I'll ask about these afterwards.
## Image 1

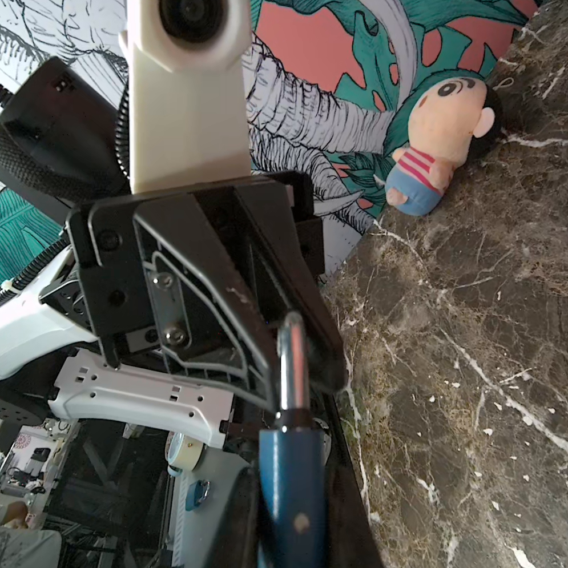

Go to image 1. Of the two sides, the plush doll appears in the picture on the right.
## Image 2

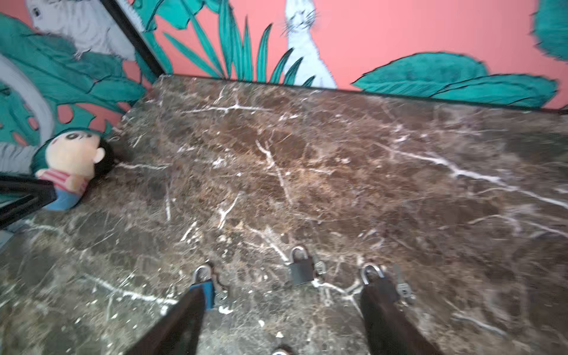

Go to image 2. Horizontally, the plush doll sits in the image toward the left.
